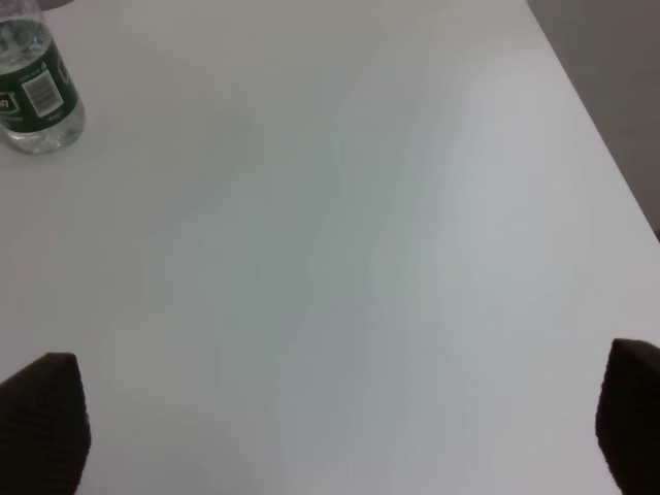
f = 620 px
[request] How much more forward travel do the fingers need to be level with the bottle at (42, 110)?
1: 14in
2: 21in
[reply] 1: 14in
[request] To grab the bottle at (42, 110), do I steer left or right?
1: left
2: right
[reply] 1: left
